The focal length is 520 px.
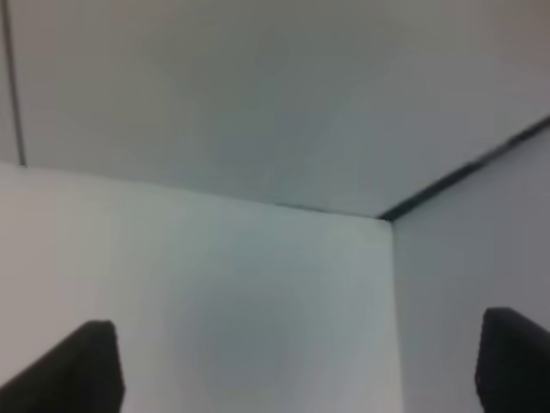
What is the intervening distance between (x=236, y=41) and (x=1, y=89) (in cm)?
17.7

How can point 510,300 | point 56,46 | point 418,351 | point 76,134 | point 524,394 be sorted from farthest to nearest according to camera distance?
point 418,351
point 510,300
point 76,134
point 56,46
point 524,394

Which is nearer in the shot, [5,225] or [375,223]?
[5,225]

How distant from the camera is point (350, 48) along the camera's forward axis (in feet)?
1.152

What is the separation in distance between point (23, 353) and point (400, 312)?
1.283ft

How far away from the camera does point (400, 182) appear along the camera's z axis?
22.46 inches

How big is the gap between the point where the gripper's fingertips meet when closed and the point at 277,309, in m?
0.438

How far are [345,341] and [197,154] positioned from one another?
0.255 m

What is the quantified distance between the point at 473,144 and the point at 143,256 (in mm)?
336

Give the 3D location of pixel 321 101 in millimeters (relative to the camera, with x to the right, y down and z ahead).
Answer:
(35, -83, 410)

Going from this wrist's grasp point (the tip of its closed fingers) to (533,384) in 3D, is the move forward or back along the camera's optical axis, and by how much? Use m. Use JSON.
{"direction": "back", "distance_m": 0.024}

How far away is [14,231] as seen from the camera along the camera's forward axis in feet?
1.601

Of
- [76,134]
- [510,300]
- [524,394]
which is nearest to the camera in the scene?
[524,394]

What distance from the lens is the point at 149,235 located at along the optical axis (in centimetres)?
53.4

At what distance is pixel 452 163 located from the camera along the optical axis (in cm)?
53.1

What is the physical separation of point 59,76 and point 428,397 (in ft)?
1.585

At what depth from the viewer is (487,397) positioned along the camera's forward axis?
11.5cm

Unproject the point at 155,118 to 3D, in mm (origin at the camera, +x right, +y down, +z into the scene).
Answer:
(-98, -72, 426)

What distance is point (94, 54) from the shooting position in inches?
13.72

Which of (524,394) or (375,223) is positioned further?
(375,223)

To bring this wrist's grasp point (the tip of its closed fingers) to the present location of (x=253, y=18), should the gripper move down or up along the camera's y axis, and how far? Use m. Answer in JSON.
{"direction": "up", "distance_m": 0.144}

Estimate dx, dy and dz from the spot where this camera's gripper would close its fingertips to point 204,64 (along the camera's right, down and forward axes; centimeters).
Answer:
(-5.2, -12.8, 24.3)

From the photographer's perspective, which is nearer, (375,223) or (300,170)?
(300,170)

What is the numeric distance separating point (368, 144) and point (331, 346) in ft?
0.723

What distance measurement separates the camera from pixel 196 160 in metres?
0.501

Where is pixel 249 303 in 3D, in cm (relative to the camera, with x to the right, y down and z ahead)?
(-2.8, 10.0, 54.3)

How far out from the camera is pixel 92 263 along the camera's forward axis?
502 millimetres
